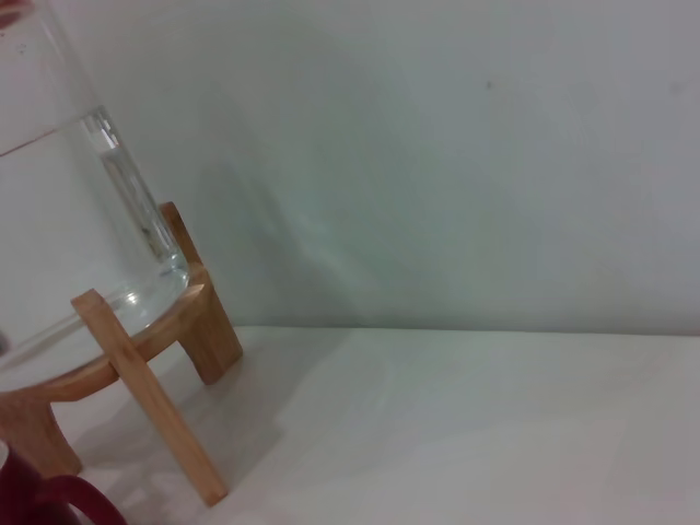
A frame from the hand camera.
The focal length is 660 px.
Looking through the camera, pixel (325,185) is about 479 millimetres away.
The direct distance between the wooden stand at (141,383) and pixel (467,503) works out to 185 millimetres.
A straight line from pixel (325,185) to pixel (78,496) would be 252 millimetres long.
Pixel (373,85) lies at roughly 416 millimetres from the camera.
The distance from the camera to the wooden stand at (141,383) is 367 millimetres.
